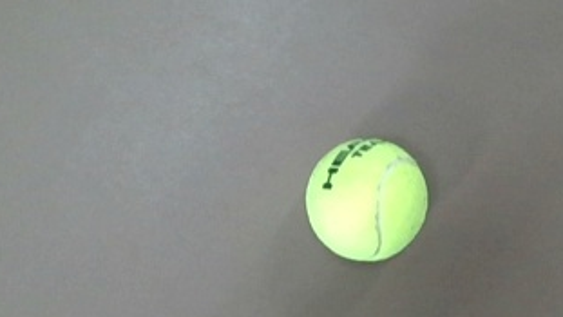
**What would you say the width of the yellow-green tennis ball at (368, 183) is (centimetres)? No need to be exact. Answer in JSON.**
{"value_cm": 6}

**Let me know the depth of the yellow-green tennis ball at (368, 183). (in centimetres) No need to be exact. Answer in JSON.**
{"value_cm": 35}

